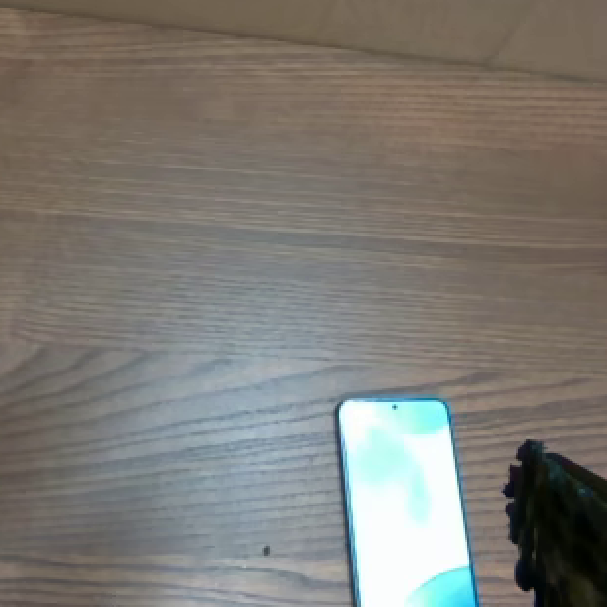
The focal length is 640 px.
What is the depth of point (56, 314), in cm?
41.1
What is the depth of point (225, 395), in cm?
41.0
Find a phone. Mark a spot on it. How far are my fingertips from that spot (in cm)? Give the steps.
Where the fingertips would meet: at (210, 480), depth ~ 9.5 cm
Phone: at (401, 470), depth ~ 40.2 cm
Ahead = object depth - fingertip depth = 40.2 - 9.5 = 30.7 cm
Right of the fingertips ~ 11.7 cm
Down from the fingertips ~ 10.2 cm
Straight-line distance = sqrt(ahead**2 + right**2 + down**2) = sqrt(30.7**2 + 11.7**2 + 10.2**2) = 34.4 cm
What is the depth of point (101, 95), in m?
0.470
